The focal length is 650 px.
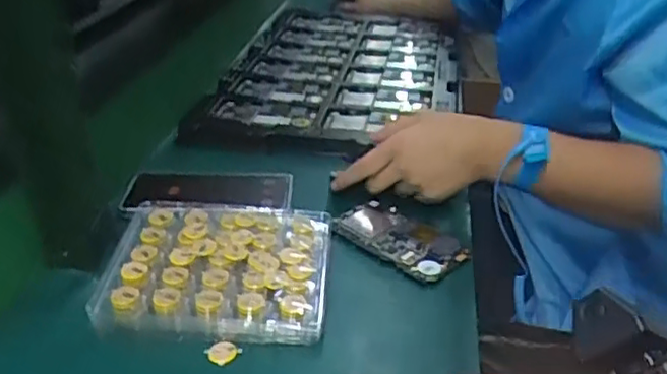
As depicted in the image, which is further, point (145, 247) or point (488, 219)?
point (488, 219)

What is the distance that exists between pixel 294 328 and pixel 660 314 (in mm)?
539

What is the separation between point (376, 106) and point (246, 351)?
440 millimetres

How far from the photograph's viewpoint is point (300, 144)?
734mm

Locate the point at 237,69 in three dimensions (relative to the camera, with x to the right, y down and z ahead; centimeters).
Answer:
(-13.6, -16.6, 91.8)

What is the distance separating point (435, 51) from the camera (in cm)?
101.5

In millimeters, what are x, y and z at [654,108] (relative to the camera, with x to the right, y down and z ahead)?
(284, -70, 575)

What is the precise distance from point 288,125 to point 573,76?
32.1 cm

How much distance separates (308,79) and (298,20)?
24.9 centimetres

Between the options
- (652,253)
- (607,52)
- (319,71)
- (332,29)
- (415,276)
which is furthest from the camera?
(332,29)

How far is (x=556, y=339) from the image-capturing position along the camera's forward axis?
2.188ft

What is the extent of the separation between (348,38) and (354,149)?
39.9 cm

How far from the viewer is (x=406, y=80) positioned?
916 millimetres

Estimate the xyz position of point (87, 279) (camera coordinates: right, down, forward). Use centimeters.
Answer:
(-20.0, 7.6, 53.0)

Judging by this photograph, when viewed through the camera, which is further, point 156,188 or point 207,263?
point 156,188

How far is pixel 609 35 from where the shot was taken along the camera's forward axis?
0.601 meters

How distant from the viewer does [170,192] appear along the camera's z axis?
0.650 m

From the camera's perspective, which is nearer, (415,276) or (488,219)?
(415,276)

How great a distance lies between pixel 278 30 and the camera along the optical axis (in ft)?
3.656

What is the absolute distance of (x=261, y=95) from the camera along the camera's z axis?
871mm

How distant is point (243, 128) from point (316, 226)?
0.745 ft

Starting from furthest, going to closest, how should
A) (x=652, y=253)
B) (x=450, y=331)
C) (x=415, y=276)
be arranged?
(x=652, y=253) > (x=415, y=276) > (x=450, y=331)

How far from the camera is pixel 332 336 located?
0.479 m
